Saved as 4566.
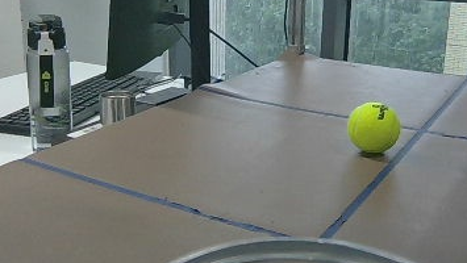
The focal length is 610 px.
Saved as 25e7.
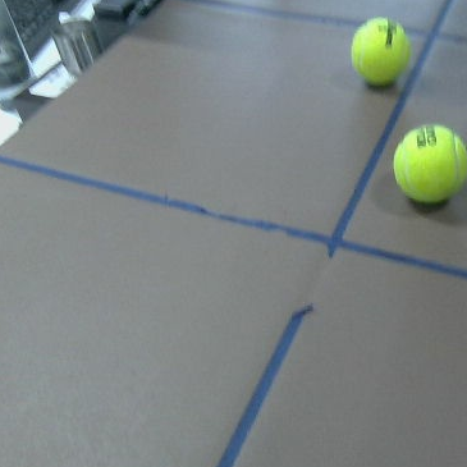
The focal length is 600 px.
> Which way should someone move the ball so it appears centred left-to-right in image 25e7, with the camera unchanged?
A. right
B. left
B.
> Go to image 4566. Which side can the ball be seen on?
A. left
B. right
B.
